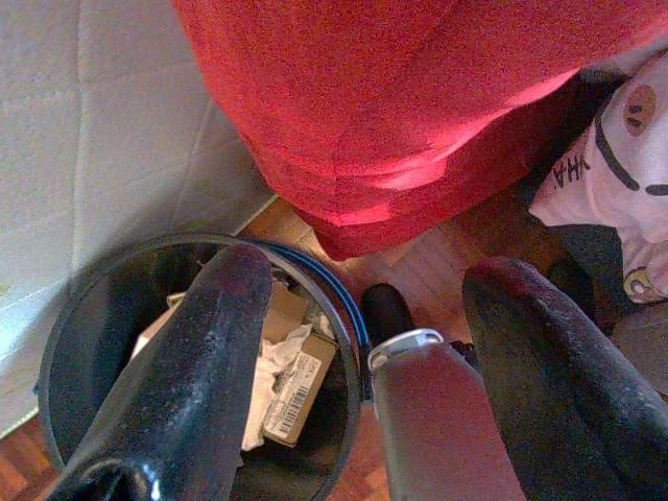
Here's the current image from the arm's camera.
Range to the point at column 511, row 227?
Roughly 63.2 cm
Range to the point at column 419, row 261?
Roughly 64.0 cm
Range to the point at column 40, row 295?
Roughly 35.7 cm
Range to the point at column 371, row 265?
Roughly 64.2 cm
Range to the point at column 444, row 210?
Roughly 43.1 cm
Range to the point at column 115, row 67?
Roughly 22.2 cm
